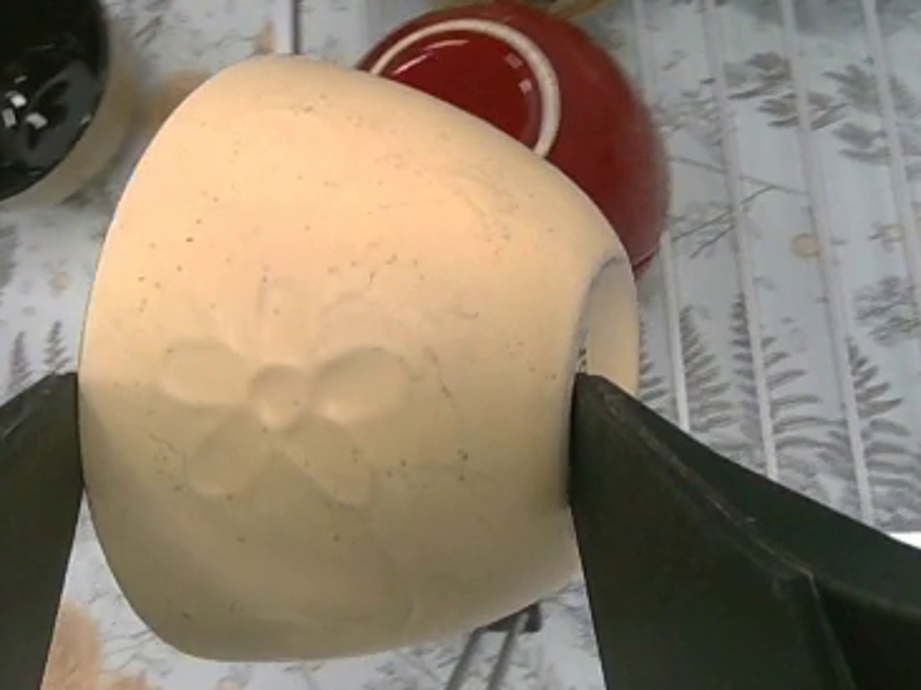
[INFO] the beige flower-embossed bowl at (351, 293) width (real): 7.1 cm
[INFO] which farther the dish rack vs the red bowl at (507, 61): the dish rack
